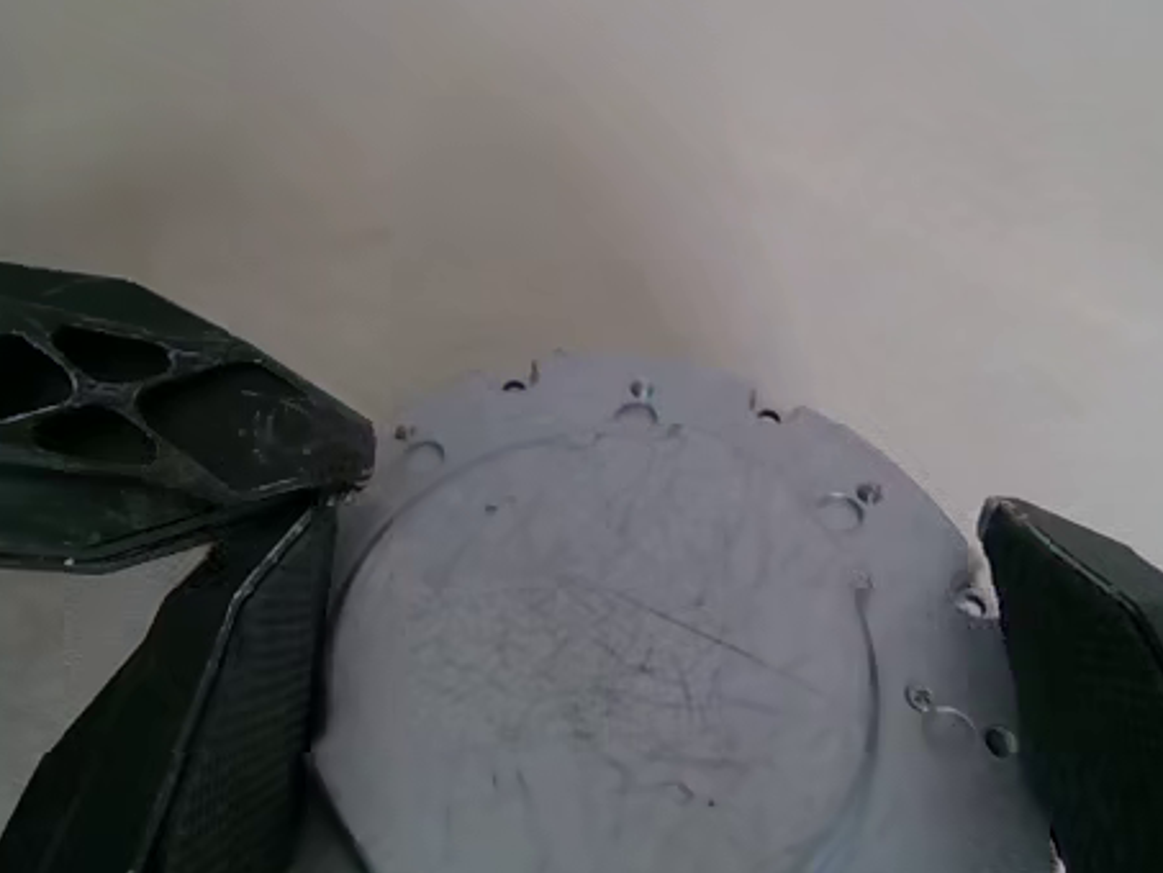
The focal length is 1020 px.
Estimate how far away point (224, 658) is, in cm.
7.1
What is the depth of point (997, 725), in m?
0.086
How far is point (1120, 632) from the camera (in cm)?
7.4
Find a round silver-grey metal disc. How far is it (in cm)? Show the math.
Pixel: (673, 727)
Endpoints: (330, 673), (1008, 680)
Apparent span = sqrt((1008 - 330)^2 + (680 - 673)^2) = 678 px
True span: about 5.9 cm
Depth = focal length * true span / apparent span = 1020 * 5.9 / 678 = 8.9 cm
